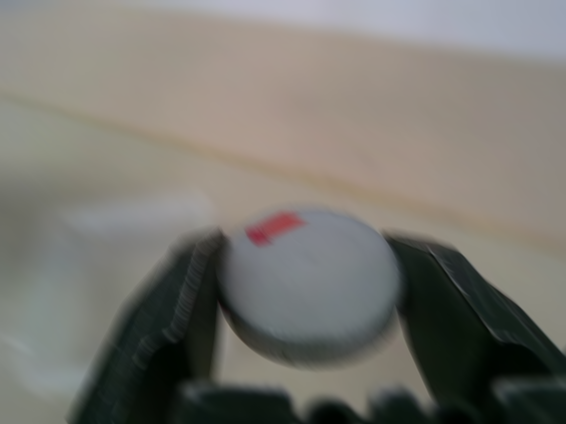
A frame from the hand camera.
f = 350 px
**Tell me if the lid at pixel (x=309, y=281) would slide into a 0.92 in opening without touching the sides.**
No

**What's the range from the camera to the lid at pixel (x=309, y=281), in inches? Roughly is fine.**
3

